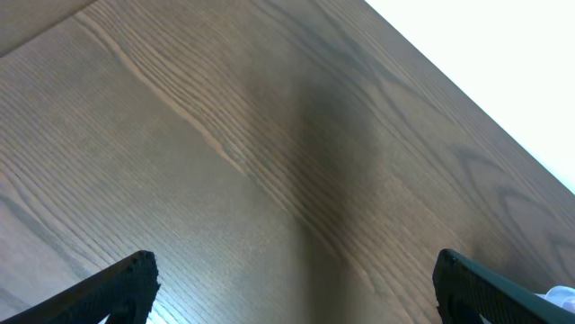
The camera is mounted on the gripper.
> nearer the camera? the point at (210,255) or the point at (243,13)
The point at (210,255)
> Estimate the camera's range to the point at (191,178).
35 centimeters
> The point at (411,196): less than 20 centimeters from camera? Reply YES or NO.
NO
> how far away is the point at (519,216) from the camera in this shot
45 centimeters
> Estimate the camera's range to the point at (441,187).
43 centimeters
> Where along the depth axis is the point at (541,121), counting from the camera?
44 centimeters
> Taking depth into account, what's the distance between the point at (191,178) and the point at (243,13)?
25 centimeters
